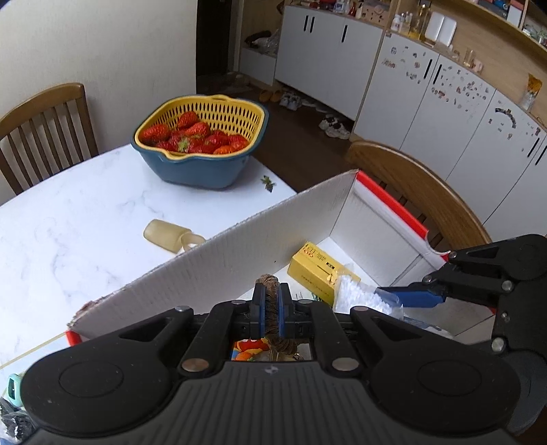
The marble table @ (x=68, y=219) lies at roughly 285 mm from the camera.
When point (x=213, y=195) and point (x=191, y=231) are compared by camera distance, the farther is point (x=213, y=195).
The camera sees point (x=267, y=132) at a depth of 1886 mm.
Looking through the camera, point (x=356, y=83) is about 1612 mm away.
